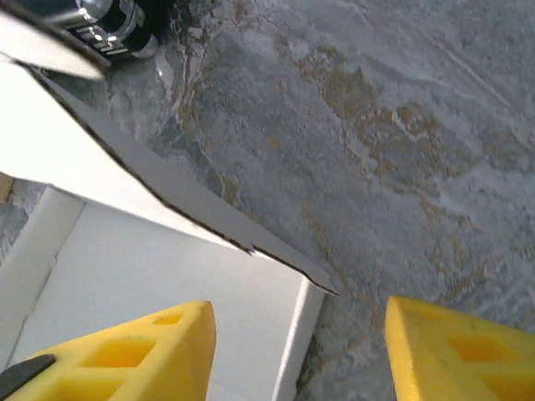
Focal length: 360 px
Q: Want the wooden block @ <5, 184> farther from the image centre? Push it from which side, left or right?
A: right
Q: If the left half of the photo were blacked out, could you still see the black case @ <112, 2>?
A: no
